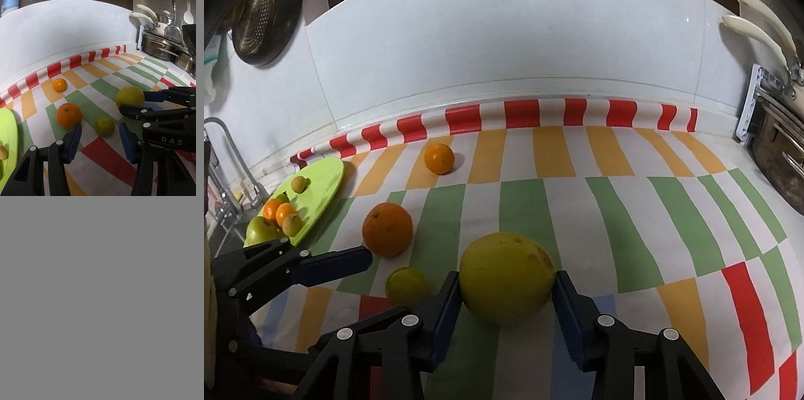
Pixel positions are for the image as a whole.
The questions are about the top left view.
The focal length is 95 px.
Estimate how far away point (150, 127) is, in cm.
7.2
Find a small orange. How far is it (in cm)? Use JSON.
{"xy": [59, 85], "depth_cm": 19.4}
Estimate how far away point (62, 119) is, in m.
0.125
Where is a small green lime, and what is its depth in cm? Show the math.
Location: (105, 126)
Edge pixels: (94, 124), (114, 130)
Size in pixels = √((114 − 94)² + (130 − 124)²) = 21 px
Real size ≈ 3.0 cm
Depth = focal length × real size ÷ size in pixels = 95 × 3.0 ÷ 21 = 13.6 cm
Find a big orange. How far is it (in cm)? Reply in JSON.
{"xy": [69, 116], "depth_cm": 12.6}
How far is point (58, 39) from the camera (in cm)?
21.8
